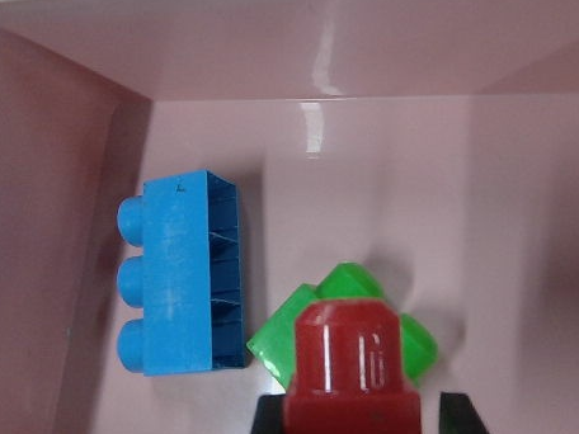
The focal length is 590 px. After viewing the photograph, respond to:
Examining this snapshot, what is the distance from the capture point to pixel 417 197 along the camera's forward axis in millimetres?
279

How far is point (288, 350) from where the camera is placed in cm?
25.2

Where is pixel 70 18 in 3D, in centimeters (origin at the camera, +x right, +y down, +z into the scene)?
(-9.8, -8.9, 27.0)

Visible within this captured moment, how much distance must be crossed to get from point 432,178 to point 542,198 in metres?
0.050

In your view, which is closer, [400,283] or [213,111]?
[400,283]

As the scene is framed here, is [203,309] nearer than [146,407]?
Yes

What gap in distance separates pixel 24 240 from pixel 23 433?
0.330 feet

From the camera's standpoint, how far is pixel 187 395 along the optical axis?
306 millimetres

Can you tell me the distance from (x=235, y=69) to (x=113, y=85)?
8.7 centimetres

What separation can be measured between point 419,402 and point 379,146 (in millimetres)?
175

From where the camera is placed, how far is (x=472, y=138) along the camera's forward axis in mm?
274

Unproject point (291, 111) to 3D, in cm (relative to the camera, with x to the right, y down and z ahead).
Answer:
(0.1, -5.7, 31.5)

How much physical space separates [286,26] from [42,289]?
0.193 metres

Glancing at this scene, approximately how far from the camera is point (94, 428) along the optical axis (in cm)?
32.2

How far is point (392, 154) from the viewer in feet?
0.945

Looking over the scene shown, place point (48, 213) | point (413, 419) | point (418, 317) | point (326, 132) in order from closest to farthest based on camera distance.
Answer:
point (413, 419) < point (418, 317) < point (326, 132) < point (48, 213)

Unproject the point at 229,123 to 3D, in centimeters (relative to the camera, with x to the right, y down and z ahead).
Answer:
(-3.3, -5.2, 32.8)

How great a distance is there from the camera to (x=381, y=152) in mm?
290

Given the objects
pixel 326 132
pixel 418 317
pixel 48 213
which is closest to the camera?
pixel 418 317

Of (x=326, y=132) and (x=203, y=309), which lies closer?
(x=203, y=309)

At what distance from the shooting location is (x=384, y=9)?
0.733 ft

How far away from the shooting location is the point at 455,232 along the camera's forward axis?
0.882 ft

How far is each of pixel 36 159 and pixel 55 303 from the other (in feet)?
0.261
